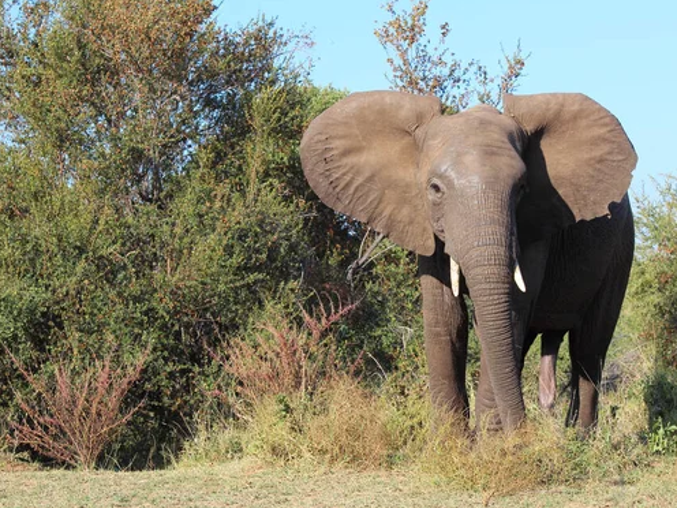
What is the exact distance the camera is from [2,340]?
21499 mm

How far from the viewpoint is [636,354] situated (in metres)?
30.4

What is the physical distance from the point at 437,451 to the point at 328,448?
67.3 inches

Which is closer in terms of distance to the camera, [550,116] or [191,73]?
[550,116]

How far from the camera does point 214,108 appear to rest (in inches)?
1094

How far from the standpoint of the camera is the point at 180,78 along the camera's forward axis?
87.7 feet

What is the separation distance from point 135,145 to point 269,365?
6153 mm

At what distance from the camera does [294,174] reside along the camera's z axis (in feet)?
92.0

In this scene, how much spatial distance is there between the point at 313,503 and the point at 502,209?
231 centimetres

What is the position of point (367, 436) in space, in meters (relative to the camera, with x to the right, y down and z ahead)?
(0.21, 1.33, 16.84)

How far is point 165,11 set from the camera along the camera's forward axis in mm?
26152

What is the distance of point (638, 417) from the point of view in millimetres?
22579

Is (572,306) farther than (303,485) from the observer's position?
Yes

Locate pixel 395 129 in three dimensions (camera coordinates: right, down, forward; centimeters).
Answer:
(43, -94, 1748)

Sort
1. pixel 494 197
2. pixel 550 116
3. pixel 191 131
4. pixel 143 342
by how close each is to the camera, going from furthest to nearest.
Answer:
pixel 191 131
pixel 143 342
pixel 550 116
pixel 494 197

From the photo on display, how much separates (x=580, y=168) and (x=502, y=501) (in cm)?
423

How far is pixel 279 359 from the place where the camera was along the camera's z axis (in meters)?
20.2

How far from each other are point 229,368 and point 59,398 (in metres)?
2.04

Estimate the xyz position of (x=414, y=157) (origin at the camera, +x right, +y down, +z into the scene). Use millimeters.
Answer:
(566, -719, 17279)

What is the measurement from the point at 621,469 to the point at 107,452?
7.55m

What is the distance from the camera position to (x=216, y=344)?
23.8 metres

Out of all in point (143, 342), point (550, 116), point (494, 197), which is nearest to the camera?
point (494, 197)

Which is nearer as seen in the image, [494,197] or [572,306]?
[494,197]
